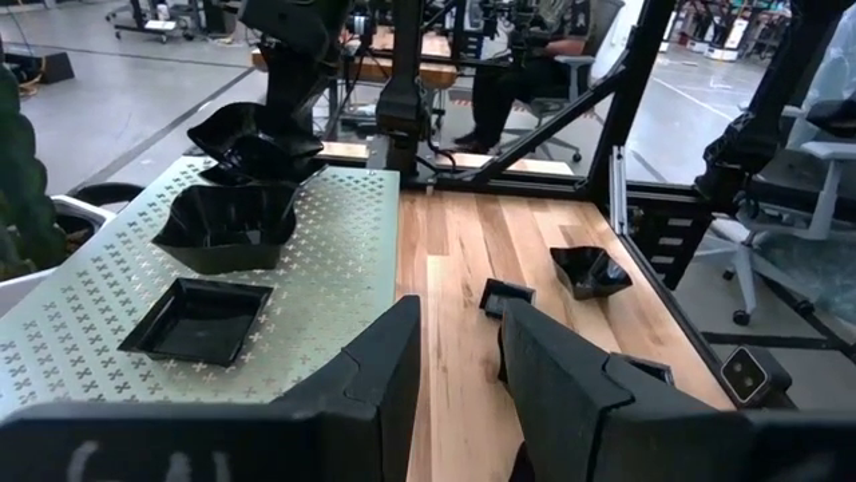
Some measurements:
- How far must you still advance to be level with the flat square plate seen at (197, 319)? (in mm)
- about 131 mm
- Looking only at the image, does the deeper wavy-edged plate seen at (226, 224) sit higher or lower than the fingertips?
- higher
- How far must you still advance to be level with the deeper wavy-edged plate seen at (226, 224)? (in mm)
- about 228 mm
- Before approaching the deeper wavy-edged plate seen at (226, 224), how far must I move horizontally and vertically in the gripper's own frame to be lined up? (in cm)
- 17.2 cm to the left, then 4.5 cm down
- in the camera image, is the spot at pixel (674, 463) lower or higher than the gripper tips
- lower
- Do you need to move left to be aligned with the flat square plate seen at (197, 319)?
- yes
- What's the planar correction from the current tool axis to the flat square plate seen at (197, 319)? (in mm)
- 151 mm to the left, then 75 mm down
